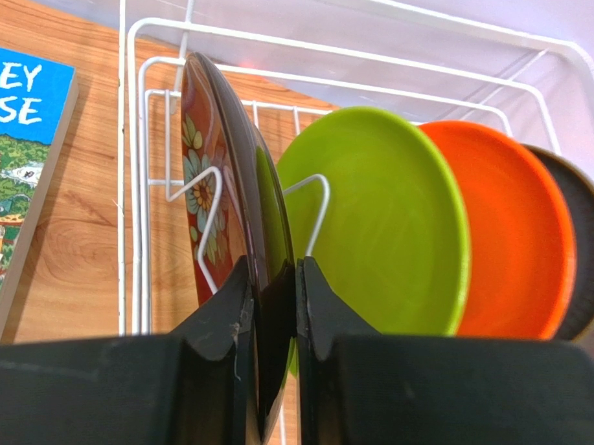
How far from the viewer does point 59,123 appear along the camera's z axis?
23.2 cm

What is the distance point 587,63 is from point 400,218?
0.222m

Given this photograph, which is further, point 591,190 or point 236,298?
point 591,190

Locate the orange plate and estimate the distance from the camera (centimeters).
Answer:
(512, 238), 21.3 centimeters

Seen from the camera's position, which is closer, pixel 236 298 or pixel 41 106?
pixel 236 298

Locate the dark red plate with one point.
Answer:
(195, 190)

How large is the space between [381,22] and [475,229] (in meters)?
0.158

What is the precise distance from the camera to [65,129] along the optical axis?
246 mm

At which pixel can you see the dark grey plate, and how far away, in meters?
[590, 238], 0.241 meters

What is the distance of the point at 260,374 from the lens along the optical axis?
0.104 meters

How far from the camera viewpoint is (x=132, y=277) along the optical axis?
247mm

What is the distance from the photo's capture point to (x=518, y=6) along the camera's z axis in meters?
0.269

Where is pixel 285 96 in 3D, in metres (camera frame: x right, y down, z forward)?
(-0.009, -0.101, 0.331)

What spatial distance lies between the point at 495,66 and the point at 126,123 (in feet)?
0.891

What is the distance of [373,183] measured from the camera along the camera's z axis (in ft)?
0.631

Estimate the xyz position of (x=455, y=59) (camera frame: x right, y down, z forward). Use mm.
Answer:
(117, -122, 312)

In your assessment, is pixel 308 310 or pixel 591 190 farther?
pixel 591 190

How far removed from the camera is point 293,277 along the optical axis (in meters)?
0.125

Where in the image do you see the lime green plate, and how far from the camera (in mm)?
[376,228], 190 mm

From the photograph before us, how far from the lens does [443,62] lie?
0.316 m

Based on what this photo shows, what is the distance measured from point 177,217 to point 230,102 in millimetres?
157
